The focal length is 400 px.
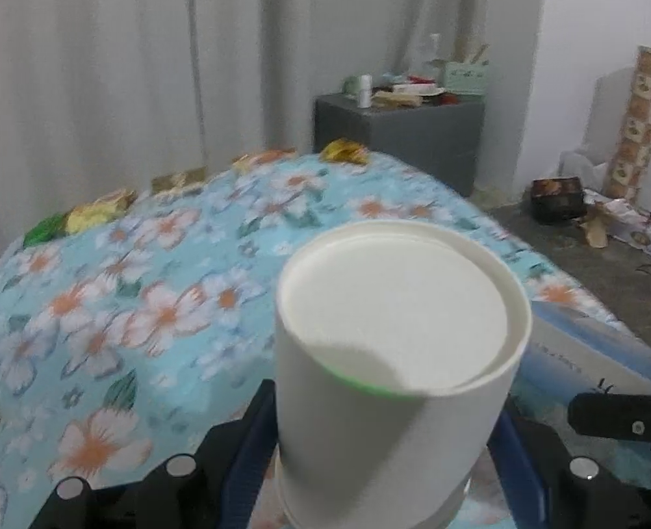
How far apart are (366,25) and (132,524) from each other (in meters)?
1.553

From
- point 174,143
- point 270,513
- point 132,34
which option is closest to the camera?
point 270,513

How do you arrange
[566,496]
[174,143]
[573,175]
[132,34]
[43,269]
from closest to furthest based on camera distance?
[566,496], [43,269], [132,34], [174,143], [573,175]

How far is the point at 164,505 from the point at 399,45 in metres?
1.655

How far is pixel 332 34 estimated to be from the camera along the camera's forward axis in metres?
1.248

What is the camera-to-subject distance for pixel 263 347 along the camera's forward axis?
252 mm

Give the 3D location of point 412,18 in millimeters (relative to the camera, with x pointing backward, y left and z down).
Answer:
(-1362, -315, -994)

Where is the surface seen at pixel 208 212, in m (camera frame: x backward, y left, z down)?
(-0.411, 0.125, -0.056)

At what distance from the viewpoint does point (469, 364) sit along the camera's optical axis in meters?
0.069

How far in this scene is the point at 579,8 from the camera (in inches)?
45.48

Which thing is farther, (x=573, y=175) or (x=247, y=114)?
(x=573, y=175)

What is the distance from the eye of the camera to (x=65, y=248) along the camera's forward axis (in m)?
0.373

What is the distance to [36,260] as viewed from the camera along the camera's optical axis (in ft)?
1.177

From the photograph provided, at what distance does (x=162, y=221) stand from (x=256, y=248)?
13.2 centimetres

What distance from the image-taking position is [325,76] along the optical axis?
1.332 m

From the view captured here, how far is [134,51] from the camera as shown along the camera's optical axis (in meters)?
0.920

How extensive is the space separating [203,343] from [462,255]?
20.9 cm

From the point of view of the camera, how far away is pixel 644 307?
0.959m

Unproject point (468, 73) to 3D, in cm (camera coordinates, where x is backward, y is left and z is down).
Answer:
(-130.7, -51.0, -72.6)

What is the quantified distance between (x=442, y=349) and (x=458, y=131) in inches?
56.75

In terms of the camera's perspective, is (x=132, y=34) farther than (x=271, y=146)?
No

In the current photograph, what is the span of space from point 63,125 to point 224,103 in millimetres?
501

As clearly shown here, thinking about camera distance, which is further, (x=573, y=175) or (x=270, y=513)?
(x=573, y=175)
